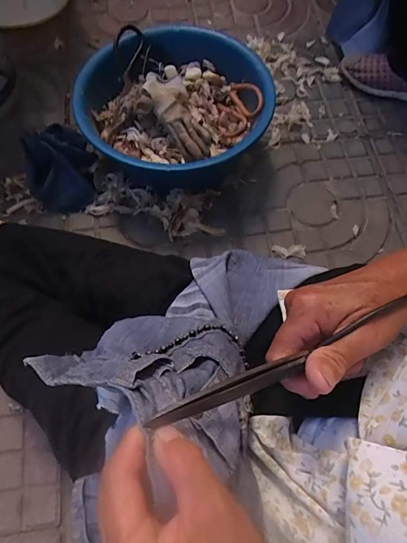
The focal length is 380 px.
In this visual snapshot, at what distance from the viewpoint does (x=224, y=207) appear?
0.701m

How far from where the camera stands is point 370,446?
206 millimetres

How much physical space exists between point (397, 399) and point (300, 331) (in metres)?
0.068

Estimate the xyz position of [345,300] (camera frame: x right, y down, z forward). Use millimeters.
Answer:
(91, 18, 240)

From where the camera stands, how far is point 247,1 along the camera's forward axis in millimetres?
883

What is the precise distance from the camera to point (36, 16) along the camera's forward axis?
84.6 cm

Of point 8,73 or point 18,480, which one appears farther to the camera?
point 8,73

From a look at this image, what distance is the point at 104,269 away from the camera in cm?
47.3

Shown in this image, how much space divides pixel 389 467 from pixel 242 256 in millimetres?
263

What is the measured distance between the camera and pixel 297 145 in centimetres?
74.6

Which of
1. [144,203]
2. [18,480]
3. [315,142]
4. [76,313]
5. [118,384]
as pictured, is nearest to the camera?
[118,384]

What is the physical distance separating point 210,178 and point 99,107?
23.3cm

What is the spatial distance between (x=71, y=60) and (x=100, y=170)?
33.6 cm

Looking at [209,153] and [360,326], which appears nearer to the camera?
[360,326]

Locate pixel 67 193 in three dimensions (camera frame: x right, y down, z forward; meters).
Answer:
(-0.248, -0.142, 0.687)

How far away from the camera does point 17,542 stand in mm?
509

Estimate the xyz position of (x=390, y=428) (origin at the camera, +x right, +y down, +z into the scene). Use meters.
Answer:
(0.106, 0.089, 0.213)

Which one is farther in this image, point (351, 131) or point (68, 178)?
point (351, 131)

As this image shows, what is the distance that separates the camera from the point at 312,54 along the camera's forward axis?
801 mm

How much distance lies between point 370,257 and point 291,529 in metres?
0.492

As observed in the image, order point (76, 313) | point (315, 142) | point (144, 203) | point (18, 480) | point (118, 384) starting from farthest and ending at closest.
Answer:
point (315, 142) → point (144, 203) → point (18, 480) → point (76, 313) → point (118, 384)

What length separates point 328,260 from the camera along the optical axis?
25.48 inches

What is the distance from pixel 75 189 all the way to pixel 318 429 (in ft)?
1.895
